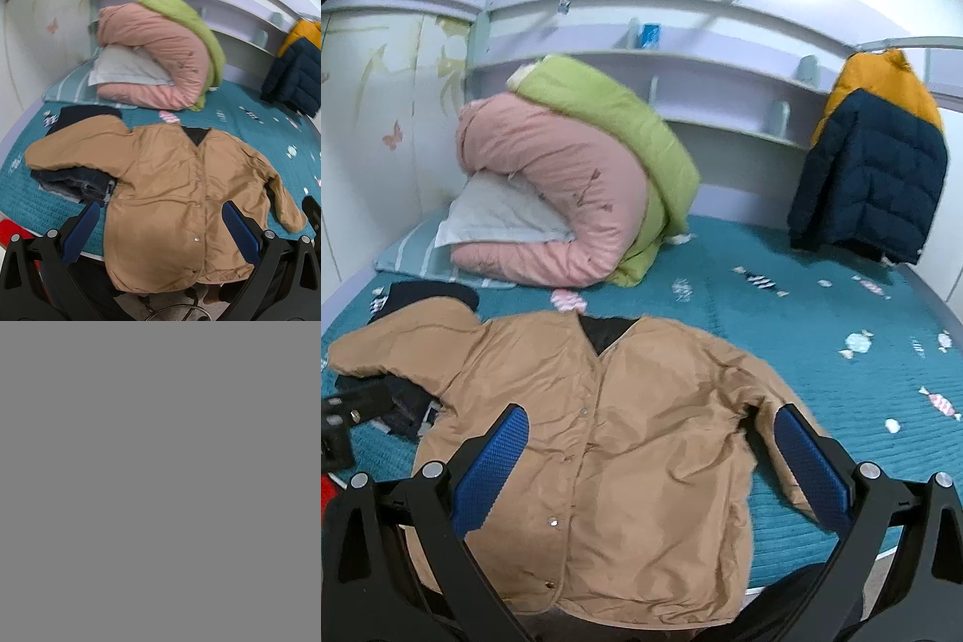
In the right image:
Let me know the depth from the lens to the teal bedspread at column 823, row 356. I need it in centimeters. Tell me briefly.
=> It's about 58.8 cm away.
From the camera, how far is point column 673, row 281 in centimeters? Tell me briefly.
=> That's 77.5 cm.
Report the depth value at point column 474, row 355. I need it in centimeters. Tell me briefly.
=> It's about 42.8 cm away.
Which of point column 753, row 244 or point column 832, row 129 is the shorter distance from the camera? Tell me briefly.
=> Should be point column 832, row 129.
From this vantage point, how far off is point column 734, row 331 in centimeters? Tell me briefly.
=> 63.6 cm from the camera.
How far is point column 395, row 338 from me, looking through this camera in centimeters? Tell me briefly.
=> About 38.0 cm.
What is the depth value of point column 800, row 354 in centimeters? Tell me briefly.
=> Approximately 59.1 cm.
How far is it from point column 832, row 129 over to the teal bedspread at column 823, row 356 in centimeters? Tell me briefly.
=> Roughly 64.2 cm.
